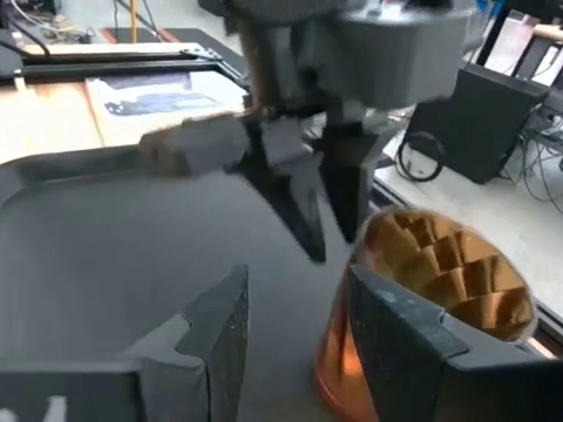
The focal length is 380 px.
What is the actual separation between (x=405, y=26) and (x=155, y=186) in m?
0.315

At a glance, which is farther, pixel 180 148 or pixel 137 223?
pixel 137 223

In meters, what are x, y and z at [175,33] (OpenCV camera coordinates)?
(-0.990, -1.651, 3.485)

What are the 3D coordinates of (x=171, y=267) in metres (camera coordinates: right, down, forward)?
(-0.094, 0.049, 0.321)

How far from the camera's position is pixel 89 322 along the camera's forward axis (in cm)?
26.5

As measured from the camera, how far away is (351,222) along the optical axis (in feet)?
0.822

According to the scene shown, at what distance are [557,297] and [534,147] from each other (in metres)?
1.377

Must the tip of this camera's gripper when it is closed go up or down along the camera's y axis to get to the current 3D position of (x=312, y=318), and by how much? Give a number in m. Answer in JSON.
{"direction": "down", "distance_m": 0.068}

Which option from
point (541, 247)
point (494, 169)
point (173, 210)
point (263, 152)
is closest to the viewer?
point (263, 152)

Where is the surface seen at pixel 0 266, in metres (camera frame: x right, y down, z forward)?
(-0.218, 0.043, 0.283)

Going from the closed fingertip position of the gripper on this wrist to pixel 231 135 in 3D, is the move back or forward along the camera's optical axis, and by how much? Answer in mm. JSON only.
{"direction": "forward", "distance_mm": 76}

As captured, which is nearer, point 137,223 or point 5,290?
point 5,290

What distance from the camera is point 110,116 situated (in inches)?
19.35

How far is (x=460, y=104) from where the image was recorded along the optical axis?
2.187 m

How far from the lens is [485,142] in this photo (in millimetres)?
2184

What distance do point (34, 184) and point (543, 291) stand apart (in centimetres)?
191.3

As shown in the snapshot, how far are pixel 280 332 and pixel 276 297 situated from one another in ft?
0.113

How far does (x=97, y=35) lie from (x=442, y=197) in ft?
9.328

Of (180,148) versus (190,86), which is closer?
(180,148)

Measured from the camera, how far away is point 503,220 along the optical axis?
2042 mm

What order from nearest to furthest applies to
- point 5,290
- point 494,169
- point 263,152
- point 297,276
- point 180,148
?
point 180,148, point 263,152, point 5,290, point 297,276, point 494,169

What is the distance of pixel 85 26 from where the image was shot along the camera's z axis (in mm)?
3075

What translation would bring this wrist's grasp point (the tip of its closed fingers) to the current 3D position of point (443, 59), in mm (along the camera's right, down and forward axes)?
(63, -84, 56)

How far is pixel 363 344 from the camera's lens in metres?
0.092

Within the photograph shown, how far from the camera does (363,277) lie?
0.094 m

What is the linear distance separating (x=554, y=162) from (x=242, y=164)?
124.66 inches

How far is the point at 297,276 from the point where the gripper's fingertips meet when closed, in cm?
23.6
